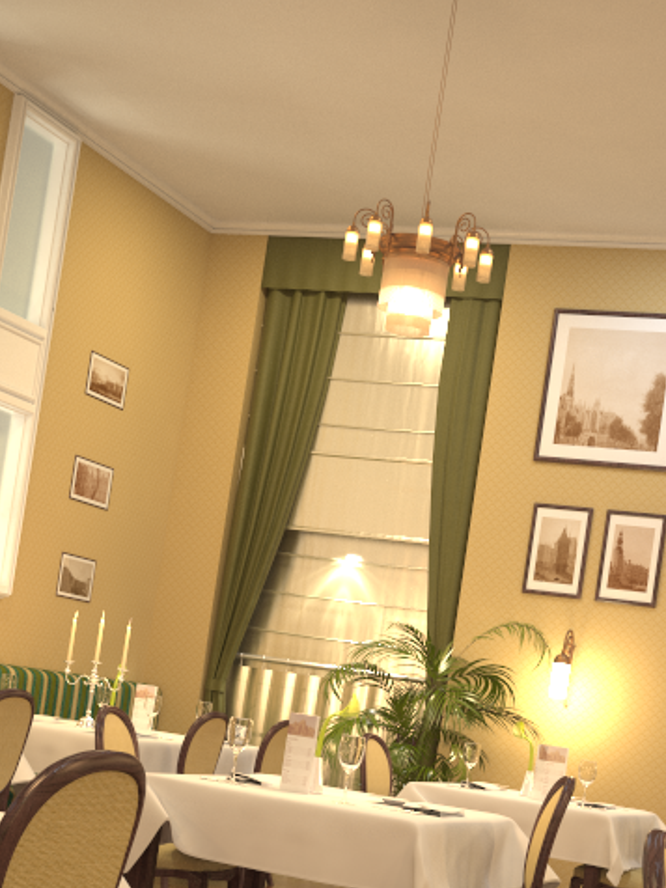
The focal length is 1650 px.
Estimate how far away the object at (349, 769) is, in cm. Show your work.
Opposite edges: (357, 732), (343, 798)
Real size ≈ 22.6 cm
Size in pixels = √((357 − 343)² + (798 − 732)²) = 67 px
Depth = focal length × real size / size in pixels = 1650 × 22.6 / 67 = 556.6 cm
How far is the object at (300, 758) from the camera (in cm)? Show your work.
Opposite edges: (307, 714), (298, 793)
Real size ≈ 28.2 cm
Size in pixels = √((307 − 298)² + (793 − 714)²) = 80 px
Depth = focal length × real size / size in pixels = 1650 × 28.2 / 80 = 581.6 cm
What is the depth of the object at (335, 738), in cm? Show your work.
Opposite edges: (350, 685), (336, 779)
Real size ≈ 34.1 cm
Size in pixels = √((350 − 336)² + (779 − 685)²) = 95 px
Depth = focal length × real size / size in pixels = 1650 × 34.1 / 95 = 592.3 cm
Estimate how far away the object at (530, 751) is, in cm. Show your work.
Opposite edges: (532, 733), (525, 796)
Real size ≈ 32.2 cm
Size in pixels = √((532 − 525)² + (796 − 733)²) = 63 px
Depth = focal length × real size / size in pixels = 1650 × 32.2 / 63 = 843.3 cm
